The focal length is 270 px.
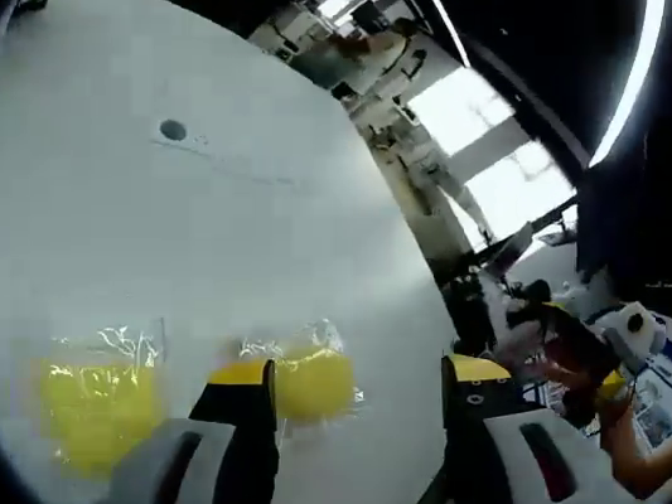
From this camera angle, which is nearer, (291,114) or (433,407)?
(433,407)

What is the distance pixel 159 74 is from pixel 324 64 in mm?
1866

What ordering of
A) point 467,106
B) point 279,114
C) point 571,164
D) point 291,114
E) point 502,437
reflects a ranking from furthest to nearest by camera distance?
point 467,106, point 571,164, point 291,114, point 279,114, point 502,437

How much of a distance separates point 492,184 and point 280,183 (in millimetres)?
4744

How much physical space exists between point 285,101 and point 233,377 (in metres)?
0.671

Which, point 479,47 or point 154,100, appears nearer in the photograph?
point 154,100

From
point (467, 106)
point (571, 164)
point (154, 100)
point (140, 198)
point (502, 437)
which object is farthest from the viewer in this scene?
point (467, 106)

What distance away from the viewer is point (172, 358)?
179 millimetres

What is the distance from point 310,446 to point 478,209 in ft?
15.600

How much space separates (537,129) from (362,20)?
3401 mm

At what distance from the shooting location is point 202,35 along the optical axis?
1.440ft

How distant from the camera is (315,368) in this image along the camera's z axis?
0.244 metres

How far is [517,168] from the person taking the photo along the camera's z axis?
12.402 ft

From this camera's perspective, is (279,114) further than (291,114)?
No

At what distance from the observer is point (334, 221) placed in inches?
19.31

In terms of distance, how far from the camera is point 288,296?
0.318 m

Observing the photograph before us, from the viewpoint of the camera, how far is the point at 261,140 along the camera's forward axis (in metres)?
0.436

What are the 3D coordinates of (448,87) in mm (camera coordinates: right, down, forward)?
(2286, -3420, 4438)

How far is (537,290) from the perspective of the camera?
142.2cm

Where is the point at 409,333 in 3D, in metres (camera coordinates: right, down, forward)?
(0.140, 0.161, 0.493)

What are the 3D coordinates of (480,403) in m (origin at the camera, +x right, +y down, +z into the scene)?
(0.043, 0.048, 0.064)

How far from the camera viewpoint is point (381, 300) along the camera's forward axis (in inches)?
18.67

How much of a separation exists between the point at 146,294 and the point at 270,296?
142mm
